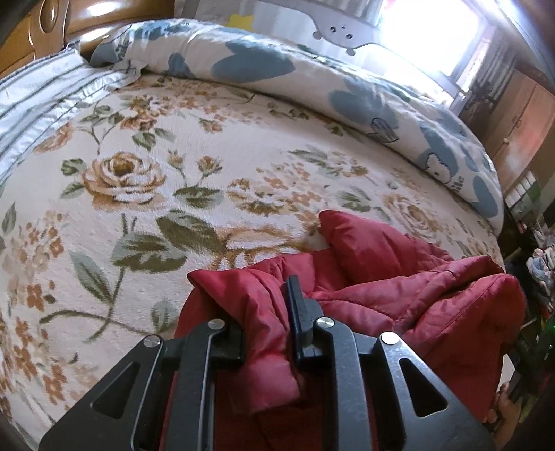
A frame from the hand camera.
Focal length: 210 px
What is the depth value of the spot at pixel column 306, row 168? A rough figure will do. About 15 inches
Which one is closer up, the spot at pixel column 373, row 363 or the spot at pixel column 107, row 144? The spot at pixel column 373, row 363
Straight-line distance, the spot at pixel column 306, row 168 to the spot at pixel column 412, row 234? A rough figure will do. About 10 inches
